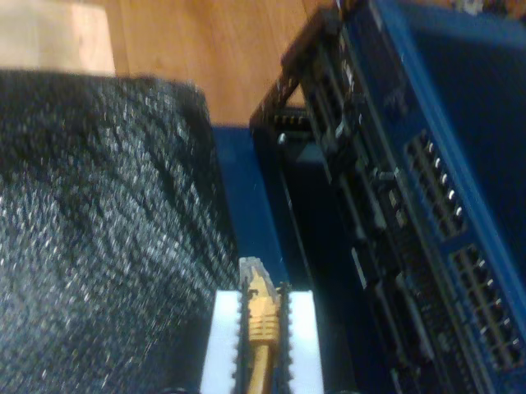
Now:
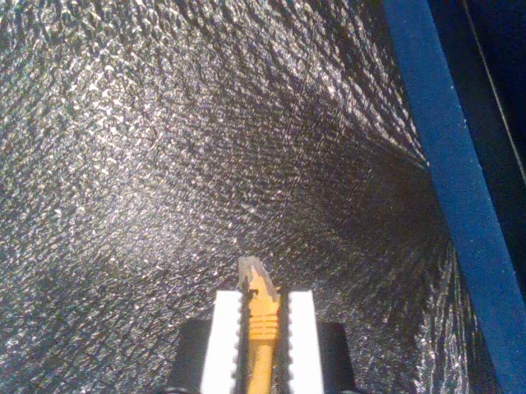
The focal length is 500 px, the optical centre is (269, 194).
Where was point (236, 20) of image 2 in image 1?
[107, 216]
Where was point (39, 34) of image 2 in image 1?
out of view
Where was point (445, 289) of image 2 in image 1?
out of view
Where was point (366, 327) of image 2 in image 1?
out of view
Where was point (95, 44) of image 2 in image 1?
out of view
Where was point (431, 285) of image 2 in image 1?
out of view
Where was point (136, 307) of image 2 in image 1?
out of view
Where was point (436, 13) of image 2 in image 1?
[270, 202]
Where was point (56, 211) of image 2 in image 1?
out of view
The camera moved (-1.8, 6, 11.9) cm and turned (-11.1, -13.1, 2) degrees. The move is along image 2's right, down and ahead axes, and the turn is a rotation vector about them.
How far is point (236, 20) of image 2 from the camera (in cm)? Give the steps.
Same point in image 1: (107, 216)
Lens distortion: small
Corrected for the turn = (107, 216) rotated by (11.1, 13.1, -2) degrees = (225, 123)
Parallax in y = 123 - 20 = 103 px
Pixels from centre = 123 - 194 = -71 px
Depth = (focal length × move down - pixels from centre × move ahead) / parallax = (500 × 6 - (-71) × 11.9) / 103 = (3000 - (-844.9)) / 103 = 3844.9 / 103 = 37.3 cm
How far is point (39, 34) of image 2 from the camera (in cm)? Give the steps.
Same point in image 1: out of view, so can't triangulate
Depth ≈ 33.7 cm
